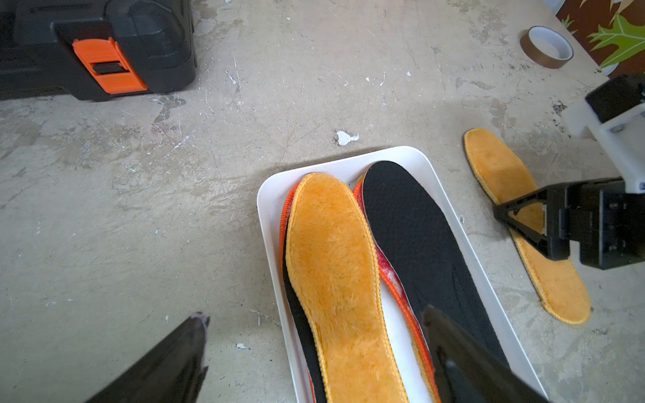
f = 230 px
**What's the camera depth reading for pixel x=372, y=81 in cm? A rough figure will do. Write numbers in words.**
Thirty-four centimetres.

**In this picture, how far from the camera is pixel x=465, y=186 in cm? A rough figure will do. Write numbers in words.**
Twenty-nine centimetres.

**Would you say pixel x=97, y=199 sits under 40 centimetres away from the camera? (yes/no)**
Yes.

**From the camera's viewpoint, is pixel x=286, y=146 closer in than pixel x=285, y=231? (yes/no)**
No.

